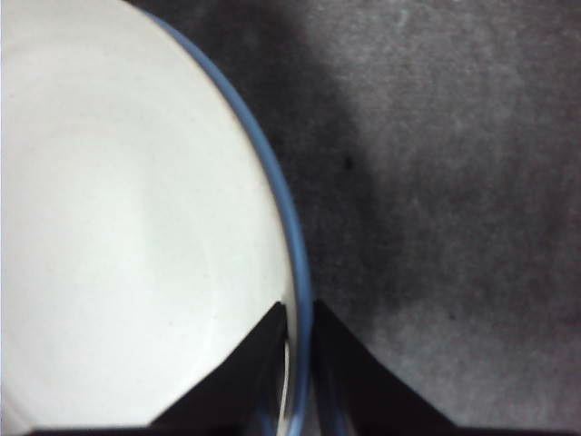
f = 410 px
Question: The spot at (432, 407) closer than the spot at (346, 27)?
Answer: yep

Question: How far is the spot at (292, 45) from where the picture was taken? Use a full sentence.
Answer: Measured from the camera, the spot at (292, 45) is 13.2 cm away.

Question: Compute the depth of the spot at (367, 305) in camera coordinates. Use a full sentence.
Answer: The estimated depth of the spot at (367, 305) from the camera is 13.0 cm.

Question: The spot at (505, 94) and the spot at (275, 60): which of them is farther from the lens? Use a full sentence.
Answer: Measured from the camera, the farther of the spot at (505, 94) and the spot at (275, 60) is the spot at (275, 60).

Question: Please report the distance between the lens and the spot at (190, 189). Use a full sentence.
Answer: The range from the camera to the spot at (190, 189) is 14.7 cm.

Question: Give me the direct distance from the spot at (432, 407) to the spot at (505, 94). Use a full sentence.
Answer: The direct distance between the spot at (432, 407) and the spot at (505, 94) works out to 8.2 cm.

